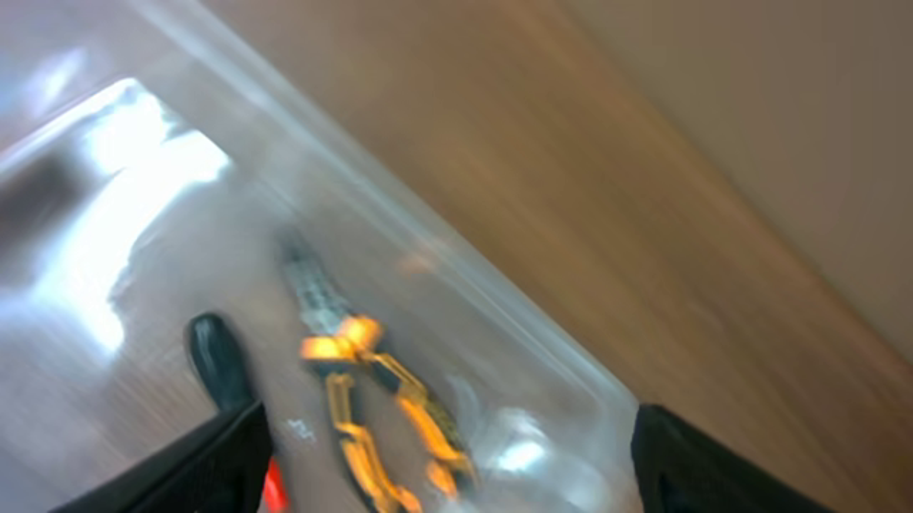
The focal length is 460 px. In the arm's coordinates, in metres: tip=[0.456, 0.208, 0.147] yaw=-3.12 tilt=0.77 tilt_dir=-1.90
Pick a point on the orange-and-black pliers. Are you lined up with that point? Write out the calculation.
Orange-and-black pliers: at (344, 351)
Where the gripper would land if lowered vertically: (356, 402)
Offset right in the picture ~ -0.007 m
Offset up in the picture ~ 0.025 m
Picture right, in the arm's axes = (cos(yaw), sin(yaw)) = (cos(-3.12), sin(-3.12)) = (-1.000, -0.022)
Picture up, in the arm's axes = (-sin(yaw), cos(yaw)) = (0.022, -1.000)
Move = offset right * picture right + offset up * picture up = -0.007 * (-1.000, -0.022) + 0.025 * (0.022, -1.000) = (0.008, -0.025) m
New position = tip + move = (0.456, 0.208) + (0.008, -0.025) = (0.464, 0.183) m
Length of the move = sqrt(0.008**2 + (-0.025)**2) = 0.026 m
Lined up (within 0.02 m)? 0.026 >= 0.02, so no
